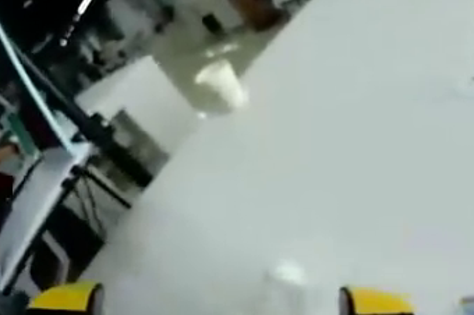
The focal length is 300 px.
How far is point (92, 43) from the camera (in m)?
4.116
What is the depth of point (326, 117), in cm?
37.8
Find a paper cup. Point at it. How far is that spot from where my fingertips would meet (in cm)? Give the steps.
Where the fingertips would meet: at (241, 279), depth ≈ 12.8 cm
Paper cup: at (219, 75), depth ≈ 51.2 cm
Forward = object depth - fingertip depth = 51.2 - 12.8 = 38.4 cm
Right of the fingertips ≈ -0.6 cm
Down from the fingertips ≈ -20.4 cm
Straight-line distance = √(forward² + right² + down²) = √(38.4² + (-0.6)² + (-20.4)²) = 43.5 cm
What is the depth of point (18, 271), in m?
0.332
